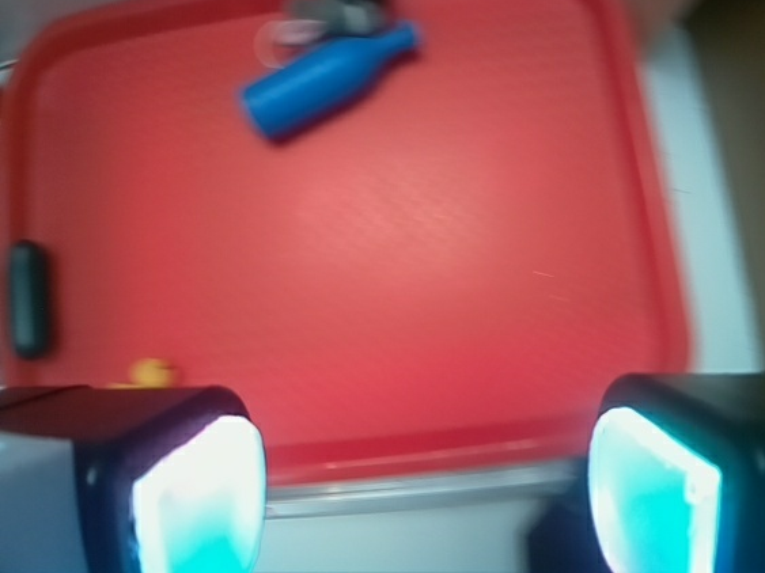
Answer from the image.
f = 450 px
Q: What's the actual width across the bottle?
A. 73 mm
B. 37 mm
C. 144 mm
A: B
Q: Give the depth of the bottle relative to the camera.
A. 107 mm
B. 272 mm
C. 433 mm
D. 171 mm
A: B
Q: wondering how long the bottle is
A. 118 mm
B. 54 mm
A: A
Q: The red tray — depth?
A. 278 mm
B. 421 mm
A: A
